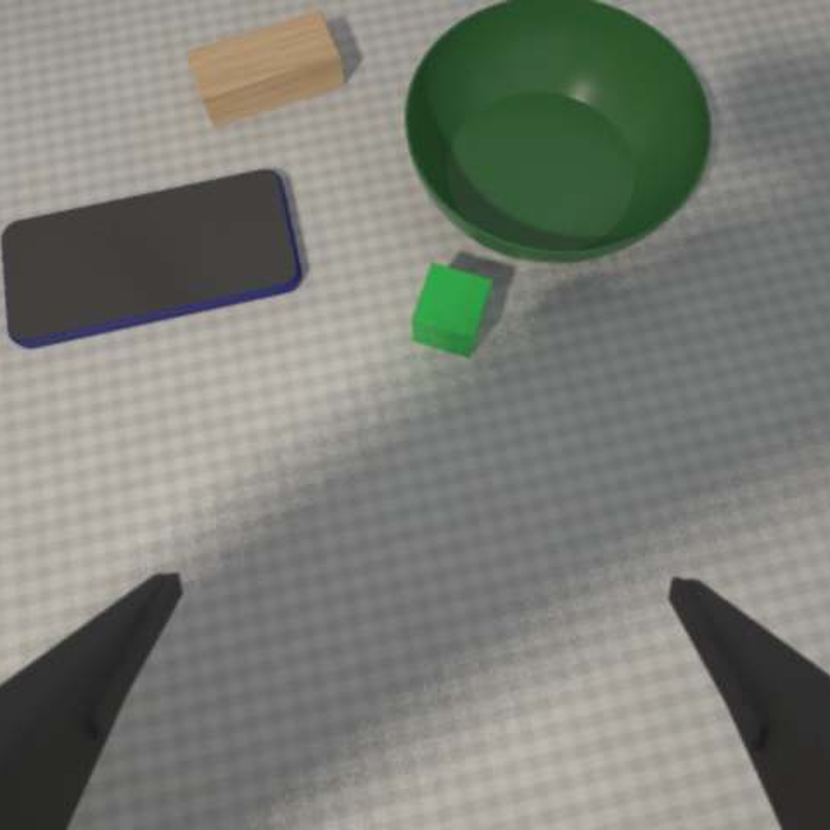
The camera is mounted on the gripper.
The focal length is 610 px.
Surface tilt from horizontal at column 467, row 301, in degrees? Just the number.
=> 0
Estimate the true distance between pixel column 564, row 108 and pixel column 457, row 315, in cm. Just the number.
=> 14.6
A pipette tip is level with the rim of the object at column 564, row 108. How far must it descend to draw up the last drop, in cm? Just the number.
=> 3.9
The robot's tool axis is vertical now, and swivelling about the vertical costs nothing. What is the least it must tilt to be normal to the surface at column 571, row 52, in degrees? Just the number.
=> 59
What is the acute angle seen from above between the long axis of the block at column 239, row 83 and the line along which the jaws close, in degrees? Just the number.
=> 21
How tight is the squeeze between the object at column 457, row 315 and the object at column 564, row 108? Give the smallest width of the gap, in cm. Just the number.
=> 1.3
